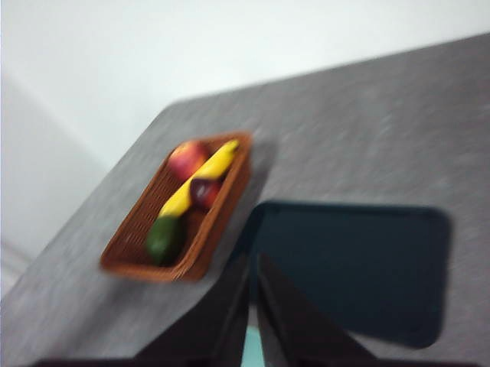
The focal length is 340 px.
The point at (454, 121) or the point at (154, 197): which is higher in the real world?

The point at (154, 197).

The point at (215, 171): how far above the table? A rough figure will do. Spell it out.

Six centimetres.

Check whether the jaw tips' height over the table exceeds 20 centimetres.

Yes.

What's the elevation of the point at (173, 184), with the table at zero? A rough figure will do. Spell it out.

Three centimetres.

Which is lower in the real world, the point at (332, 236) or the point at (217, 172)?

The point at (332, 236).

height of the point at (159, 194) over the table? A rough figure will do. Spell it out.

Five centimetres.

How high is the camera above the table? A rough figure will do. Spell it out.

Thirty-six centimetres.

